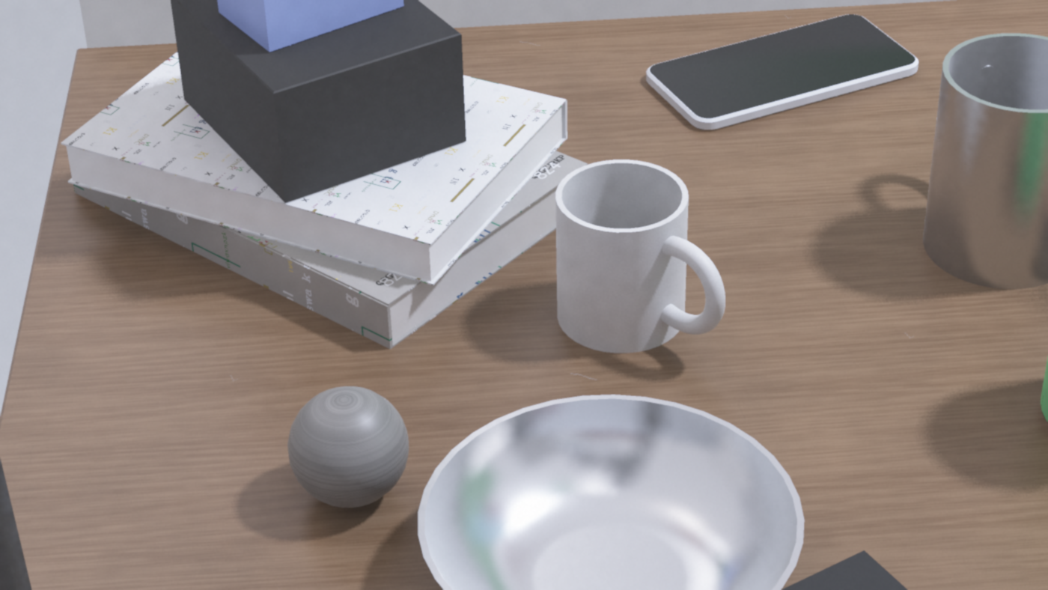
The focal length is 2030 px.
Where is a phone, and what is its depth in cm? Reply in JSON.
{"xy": [780, 71], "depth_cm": 126.1}
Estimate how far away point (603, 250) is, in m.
1.011
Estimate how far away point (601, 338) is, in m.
1.044
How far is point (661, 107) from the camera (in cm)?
124.5
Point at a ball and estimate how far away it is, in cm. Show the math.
Position in the image: (348, 446)
Edge pixels: (305, 404), (390, 489)
Size in the image = sqrt((390 - 305)**2 + (489 - 404)**2) = 120 px
Physical size ~ 5.5 cm
Depth = focal length * physical size / size in the image = 2030 * 5.5 / 120 = 93.0 cm
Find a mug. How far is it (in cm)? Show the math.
Position in the image: (631, 266)
Edge pixels: (639, 161), (641, 350)
Size in the image = sqrt((641 - 639)**2 + (350 - 161)**2) = 189 px
Physical size ~ 9.8 cm
Depth = focal length * physical size / size in the image = 2030 * 9.8 / 189 = 105.3 cm
